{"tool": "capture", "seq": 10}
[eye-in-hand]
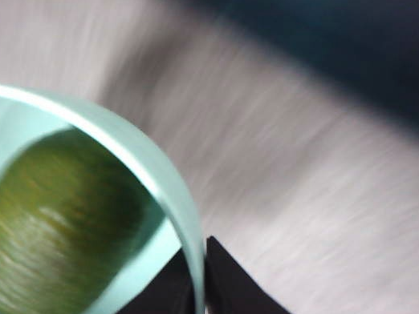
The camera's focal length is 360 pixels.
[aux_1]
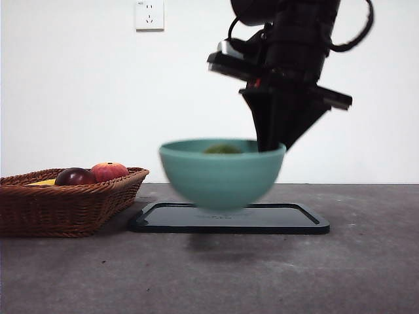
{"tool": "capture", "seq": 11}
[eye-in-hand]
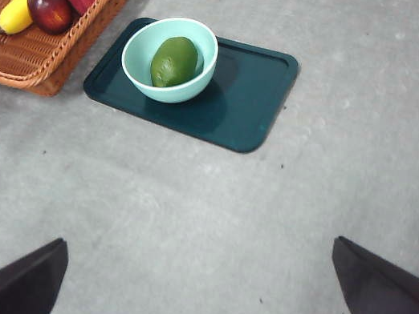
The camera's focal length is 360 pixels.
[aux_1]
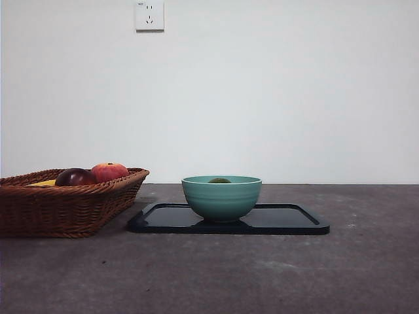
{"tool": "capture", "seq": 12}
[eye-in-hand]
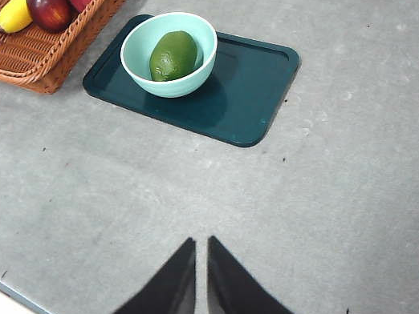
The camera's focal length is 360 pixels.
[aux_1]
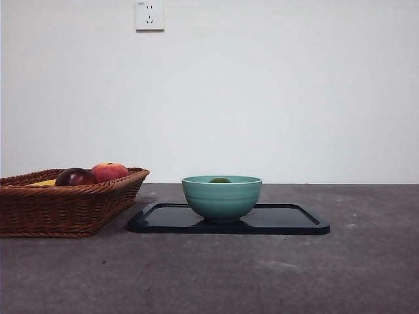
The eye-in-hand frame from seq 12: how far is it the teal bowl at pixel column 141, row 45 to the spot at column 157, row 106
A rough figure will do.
I get 0.08 meters.

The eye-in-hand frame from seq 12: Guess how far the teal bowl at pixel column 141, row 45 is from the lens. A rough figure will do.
0.46 meters, roughly.

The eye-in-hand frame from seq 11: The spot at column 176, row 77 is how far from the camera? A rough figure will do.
I'd say 0.44 meters.

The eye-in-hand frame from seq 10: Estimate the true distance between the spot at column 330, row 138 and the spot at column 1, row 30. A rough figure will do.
Roughly 0.18 meters in a straight line.

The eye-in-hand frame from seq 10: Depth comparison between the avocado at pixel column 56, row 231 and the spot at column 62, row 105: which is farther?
Looks like the avocado at pixel column 56, row 231.

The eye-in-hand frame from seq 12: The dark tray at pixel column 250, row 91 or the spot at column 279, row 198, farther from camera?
It would be the dark tray at pixel column 250, row 91.

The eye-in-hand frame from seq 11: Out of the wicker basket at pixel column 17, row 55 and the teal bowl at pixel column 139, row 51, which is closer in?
The teal bowl, it seems.

